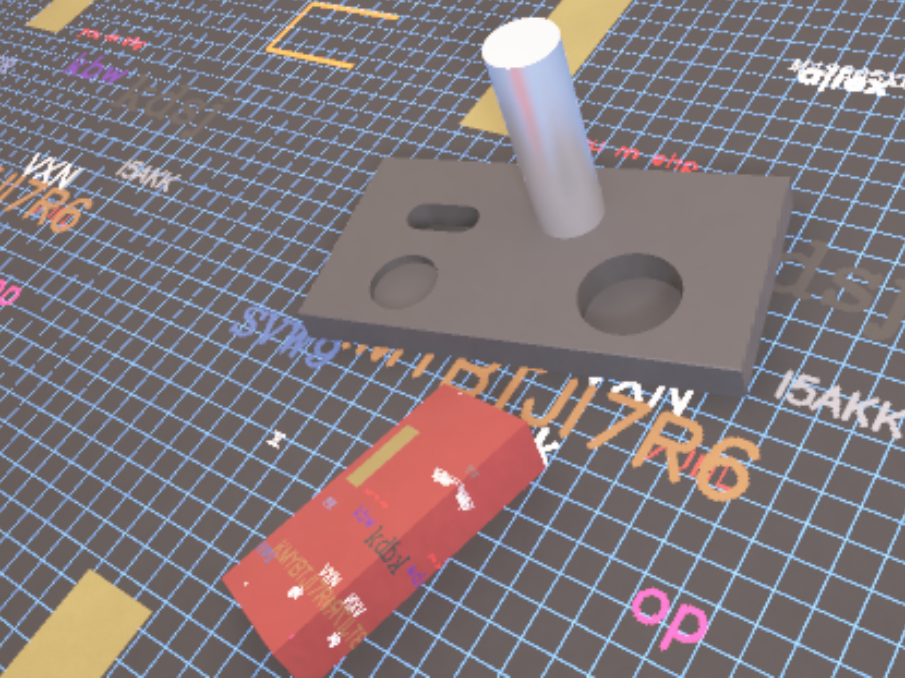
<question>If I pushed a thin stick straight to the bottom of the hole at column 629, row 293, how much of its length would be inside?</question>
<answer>About 1.2 cm.</answer>
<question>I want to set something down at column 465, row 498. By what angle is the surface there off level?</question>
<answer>About 89 deg.</answer>
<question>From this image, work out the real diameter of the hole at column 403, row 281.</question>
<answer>About 2.3 cm.</answer>
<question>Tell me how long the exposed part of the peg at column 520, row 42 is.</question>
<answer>About 6.9 cm.</answer>
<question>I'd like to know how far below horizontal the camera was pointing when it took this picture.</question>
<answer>About 48 deg.</answer>
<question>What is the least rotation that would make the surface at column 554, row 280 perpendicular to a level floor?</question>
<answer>About 90 deg.</answer>
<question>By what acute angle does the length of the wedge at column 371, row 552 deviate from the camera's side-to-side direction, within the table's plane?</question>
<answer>About 40 deg.</answer>
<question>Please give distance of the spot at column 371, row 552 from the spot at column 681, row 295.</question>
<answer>About 12.2 cm.</answer>
